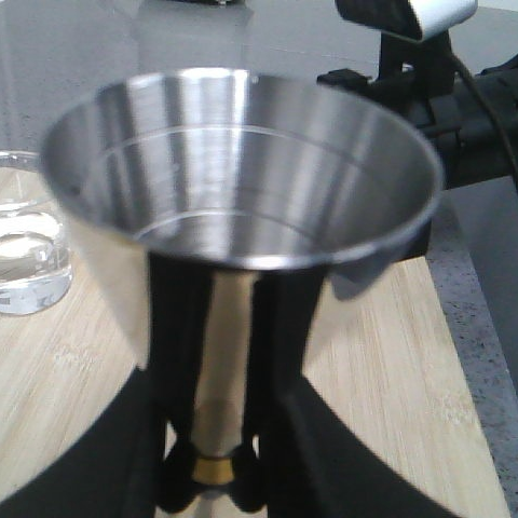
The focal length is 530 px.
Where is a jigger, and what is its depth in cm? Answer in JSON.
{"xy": [237, 202], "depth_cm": 11.9}
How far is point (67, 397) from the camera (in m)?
0.21
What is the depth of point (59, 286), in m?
0.26
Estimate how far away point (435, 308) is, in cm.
27.7
